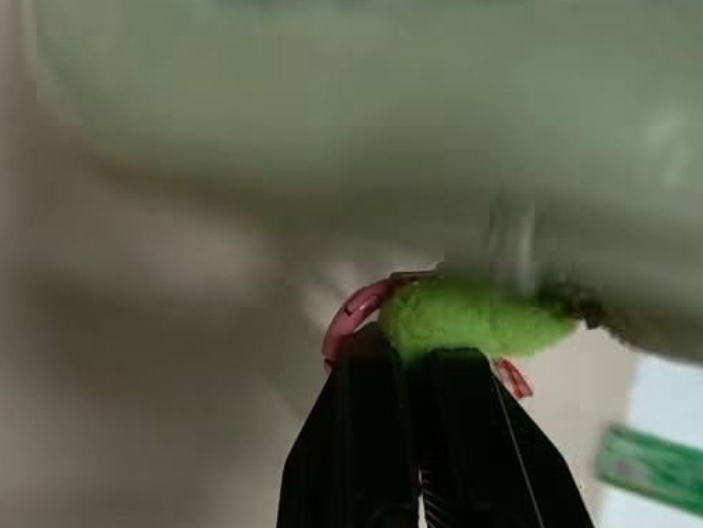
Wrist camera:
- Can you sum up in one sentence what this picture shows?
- A black gripper is up against a fuzzy bright green item with a pink curved piece next to it, beneath a large blurry grey-green shape.
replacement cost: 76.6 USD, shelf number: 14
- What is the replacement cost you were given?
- 76.6 USD
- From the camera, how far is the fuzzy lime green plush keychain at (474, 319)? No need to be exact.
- 8cm
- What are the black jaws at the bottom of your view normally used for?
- Gripping and holding objects
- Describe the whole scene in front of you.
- My black gripper jaws reach up from the bottom of the view toward a fuzzy lime green item with a curved pink piece beside it. A large, blurry grey-green shape fills the top of the picture, and the left side is a blurred beige-grey area. At the lower right there is a green object on a white surface.
